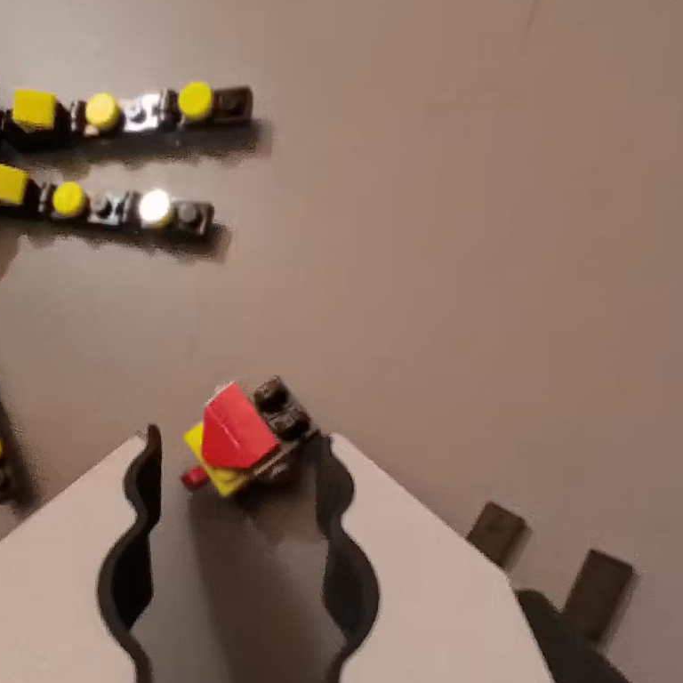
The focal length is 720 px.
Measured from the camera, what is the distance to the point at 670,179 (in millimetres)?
167

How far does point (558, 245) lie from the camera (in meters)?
0.165

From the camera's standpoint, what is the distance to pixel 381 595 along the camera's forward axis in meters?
0.089

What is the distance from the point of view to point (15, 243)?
18.5 centimetres

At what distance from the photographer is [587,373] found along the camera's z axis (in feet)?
0.508

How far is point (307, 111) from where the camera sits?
18.5cm

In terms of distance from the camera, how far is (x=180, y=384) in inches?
6.53

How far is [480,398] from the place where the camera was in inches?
6.13
